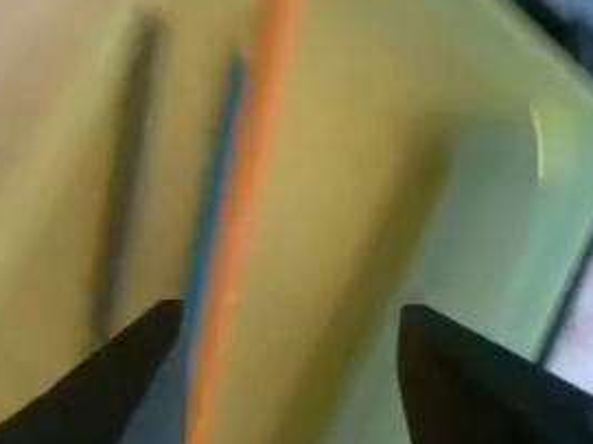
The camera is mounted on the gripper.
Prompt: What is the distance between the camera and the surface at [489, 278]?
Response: 0.195 m

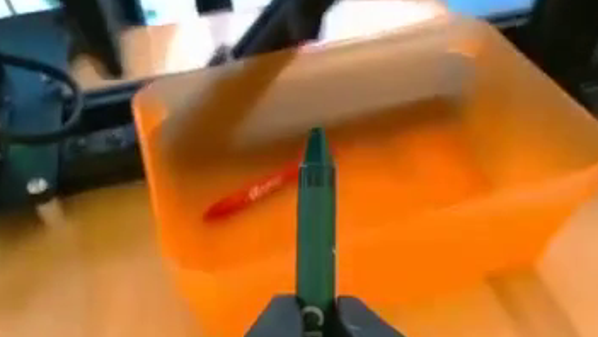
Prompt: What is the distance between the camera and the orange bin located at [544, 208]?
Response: 0.226 m

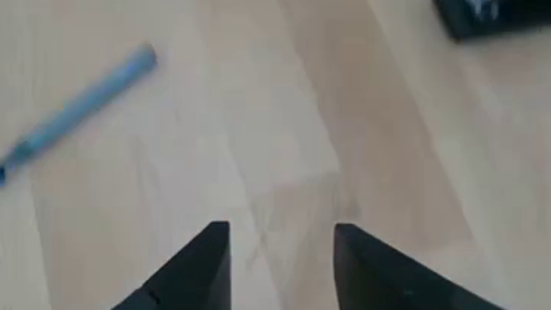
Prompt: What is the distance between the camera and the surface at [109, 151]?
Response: 0.223 m

